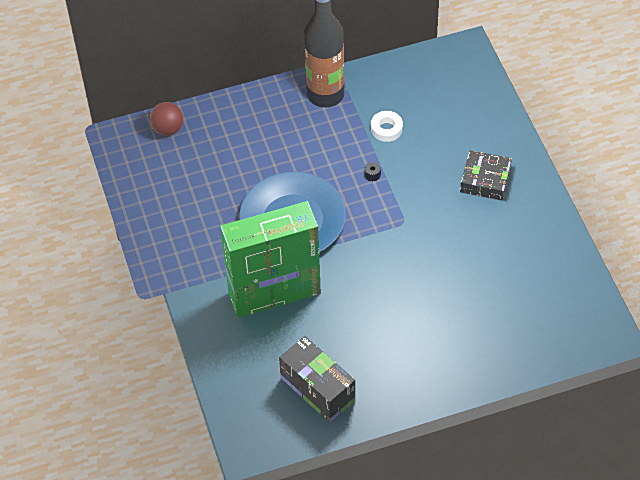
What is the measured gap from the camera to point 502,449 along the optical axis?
2.852 meters

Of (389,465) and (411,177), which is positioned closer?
(389,465)

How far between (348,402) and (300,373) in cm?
10.5

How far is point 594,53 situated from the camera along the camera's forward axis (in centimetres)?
438.5

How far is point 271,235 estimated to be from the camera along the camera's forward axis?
9.456 ft

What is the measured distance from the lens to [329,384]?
2.877 metres

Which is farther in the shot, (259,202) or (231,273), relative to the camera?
(259,202)

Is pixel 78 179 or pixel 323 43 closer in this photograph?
pixel 323 43

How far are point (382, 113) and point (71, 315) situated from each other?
1.077 meters

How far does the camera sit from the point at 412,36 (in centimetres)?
381.1

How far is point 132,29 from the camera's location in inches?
137.47

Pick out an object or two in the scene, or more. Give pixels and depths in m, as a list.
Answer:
- gear [372,171]: 3.201 m

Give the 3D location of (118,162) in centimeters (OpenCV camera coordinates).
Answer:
(-39.7, -15.3, 325.5)

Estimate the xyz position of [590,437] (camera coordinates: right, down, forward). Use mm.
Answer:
(480, 350, 2932)

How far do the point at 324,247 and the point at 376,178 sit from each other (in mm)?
196

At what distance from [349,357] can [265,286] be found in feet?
0.654

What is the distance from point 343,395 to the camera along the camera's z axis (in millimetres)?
2885

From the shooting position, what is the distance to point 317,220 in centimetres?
316.2
